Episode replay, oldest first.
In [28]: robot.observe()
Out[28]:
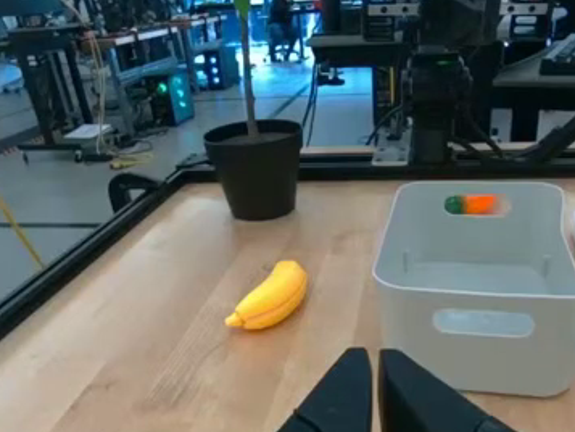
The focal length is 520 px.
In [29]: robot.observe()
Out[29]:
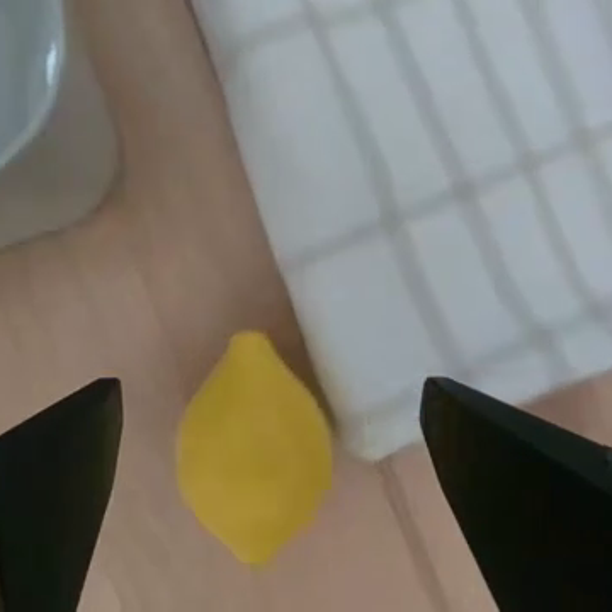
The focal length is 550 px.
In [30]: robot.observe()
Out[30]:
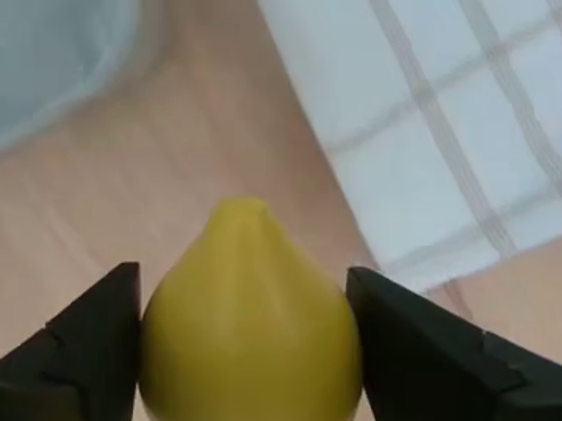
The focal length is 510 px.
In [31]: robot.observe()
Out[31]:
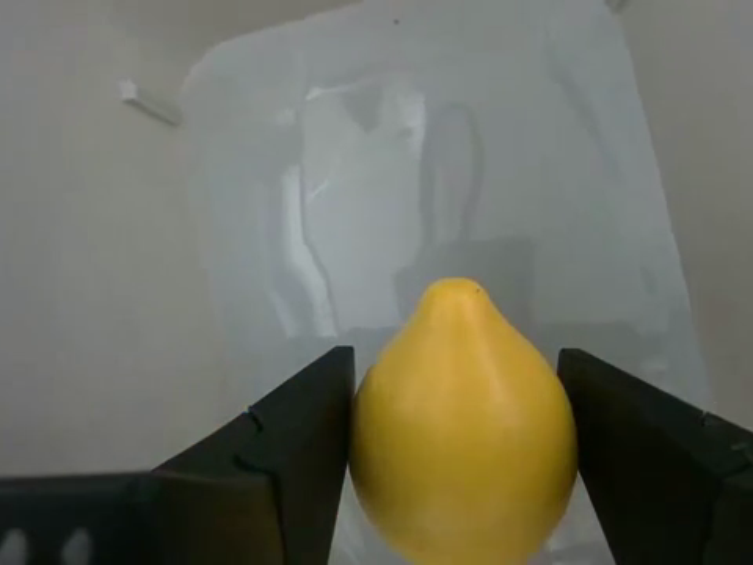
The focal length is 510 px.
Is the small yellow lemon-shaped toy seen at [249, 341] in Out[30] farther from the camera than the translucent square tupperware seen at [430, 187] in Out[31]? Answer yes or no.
no
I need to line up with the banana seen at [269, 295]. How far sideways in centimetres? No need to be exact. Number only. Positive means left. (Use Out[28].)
+6
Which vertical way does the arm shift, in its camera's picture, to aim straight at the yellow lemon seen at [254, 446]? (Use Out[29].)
down
